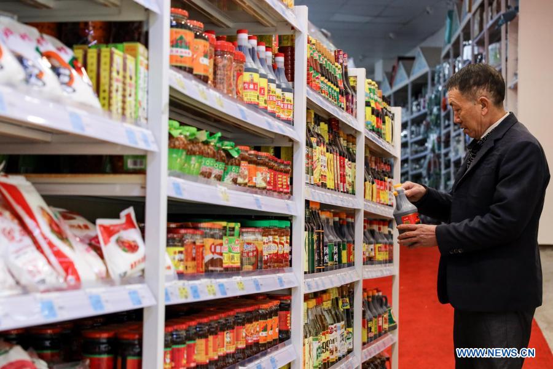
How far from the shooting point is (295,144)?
307cm

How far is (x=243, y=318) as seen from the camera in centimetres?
256

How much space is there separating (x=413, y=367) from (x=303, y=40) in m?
3.31

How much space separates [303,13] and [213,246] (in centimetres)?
130

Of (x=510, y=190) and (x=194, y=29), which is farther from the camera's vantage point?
(x=510, y=190)

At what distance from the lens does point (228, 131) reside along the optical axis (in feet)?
10.2

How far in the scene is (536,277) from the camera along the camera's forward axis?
299 cm

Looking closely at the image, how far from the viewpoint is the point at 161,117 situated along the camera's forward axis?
1.84 meters

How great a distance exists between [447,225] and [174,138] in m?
1.46

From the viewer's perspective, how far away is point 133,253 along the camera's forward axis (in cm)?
183

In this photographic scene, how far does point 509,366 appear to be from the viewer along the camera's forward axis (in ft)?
9.52

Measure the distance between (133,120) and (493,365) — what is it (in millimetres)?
1934

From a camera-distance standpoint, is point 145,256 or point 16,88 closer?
point 16,88

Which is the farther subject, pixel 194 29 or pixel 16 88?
pixel 194 29

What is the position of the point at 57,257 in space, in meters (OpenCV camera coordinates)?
(-0.51, 0.17, 1.63)

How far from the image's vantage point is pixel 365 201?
14.3ft

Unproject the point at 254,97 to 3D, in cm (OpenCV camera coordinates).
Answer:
(-8, -33, 263)

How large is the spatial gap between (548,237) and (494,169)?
3985mm

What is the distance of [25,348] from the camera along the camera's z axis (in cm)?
182

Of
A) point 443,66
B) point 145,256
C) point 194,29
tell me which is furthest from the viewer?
point 443,66

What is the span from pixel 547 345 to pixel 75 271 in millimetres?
5113

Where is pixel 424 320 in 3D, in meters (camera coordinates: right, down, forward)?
(1.38, 1.26, 6.52)

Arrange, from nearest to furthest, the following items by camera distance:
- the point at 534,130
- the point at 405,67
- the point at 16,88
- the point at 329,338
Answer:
1. the point at 16,88
2. the point at 329,338
3. the point at 534,130
4. the point at 405,67
